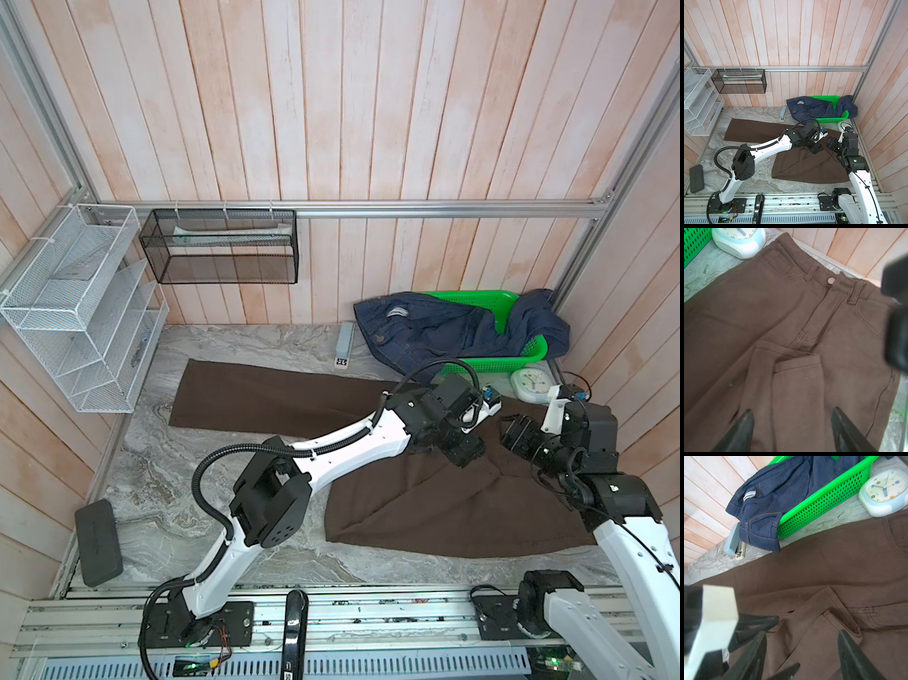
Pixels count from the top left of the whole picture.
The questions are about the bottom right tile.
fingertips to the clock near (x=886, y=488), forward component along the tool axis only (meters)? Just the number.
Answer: 0.256
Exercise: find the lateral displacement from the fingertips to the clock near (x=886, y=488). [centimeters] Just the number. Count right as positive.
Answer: +19.4
